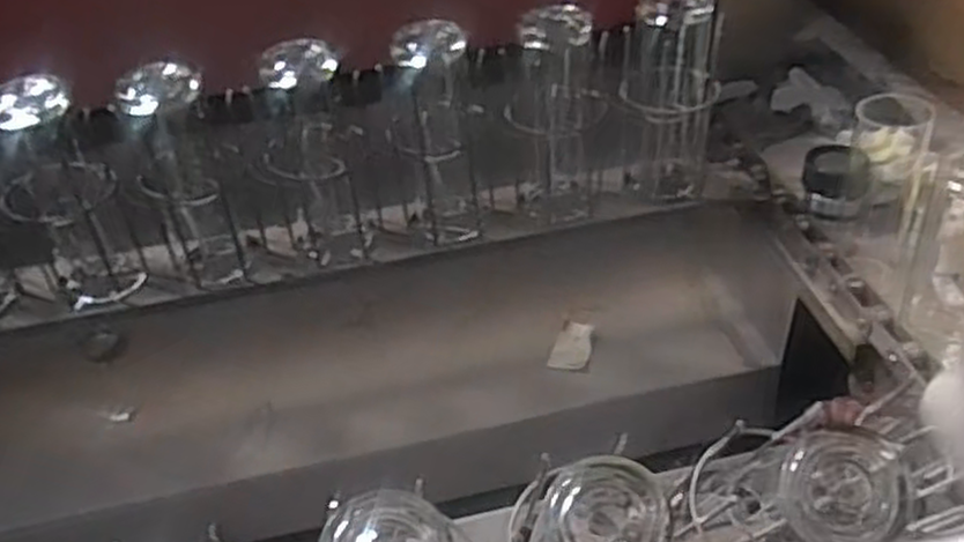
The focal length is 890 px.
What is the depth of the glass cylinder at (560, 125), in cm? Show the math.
Edges: (555, 3), (555, 221)
Real size ≈ 21.1 cm
Apparent size = 221 - 3 = 218 px
Depth = focal length · real size / apparent size = 890 · 21.1 / 218 = 86.1 cm
